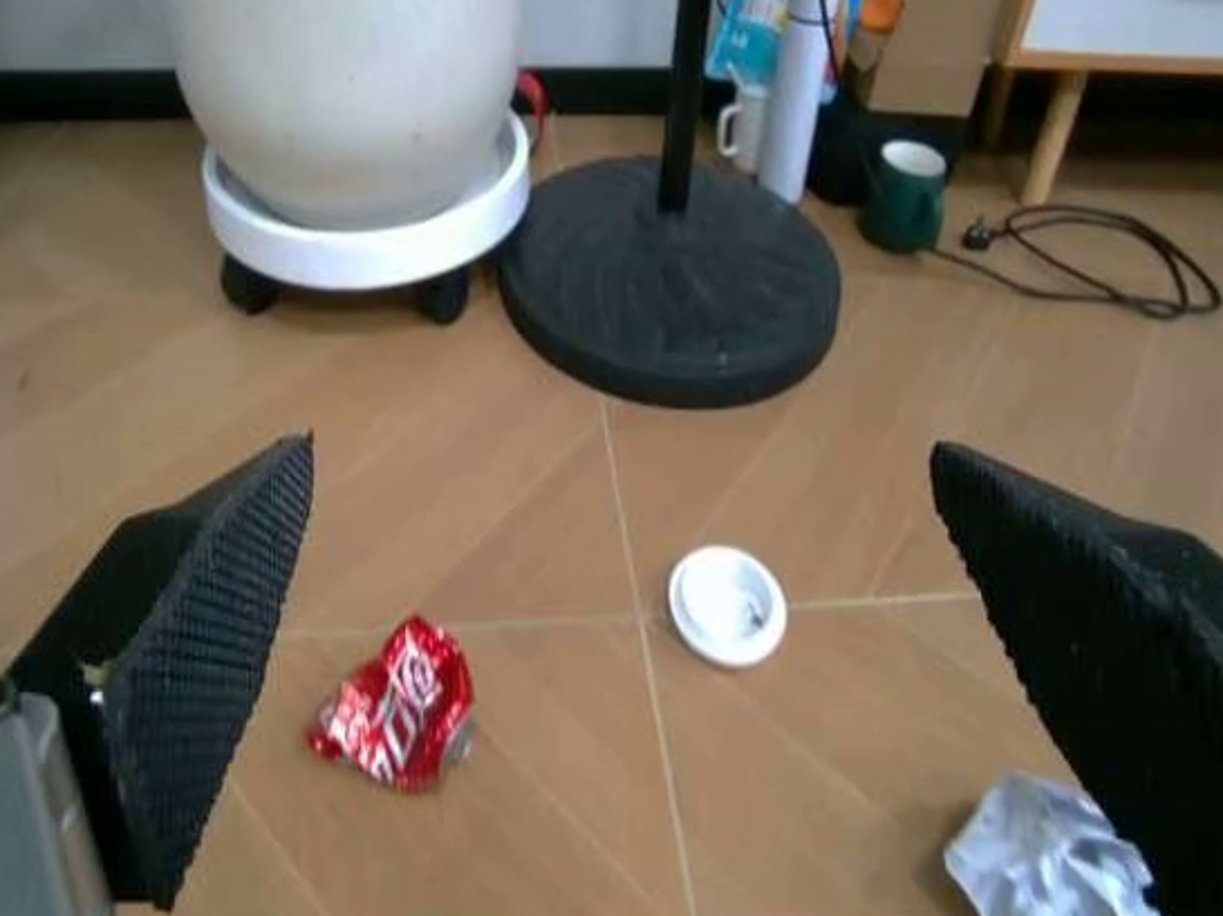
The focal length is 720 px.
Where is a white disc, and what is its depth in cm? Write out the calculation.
Location: (731, 601)
Opposite edges: (668, 606), (787, 606)
Size in pixels = 787 - 668 = 119 px
True size ≈ 9.4 cm
Depth = focal length × true size / size in pixels = 720 × 9.4 / 119 = 56.9 cm
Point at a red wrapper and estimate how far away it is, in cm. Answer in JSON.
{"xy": [395, 726], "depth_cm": 49.0}
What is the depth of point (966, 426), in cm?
75.8
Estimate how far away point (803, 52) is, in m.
0.958
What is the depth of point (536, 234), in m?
0.876
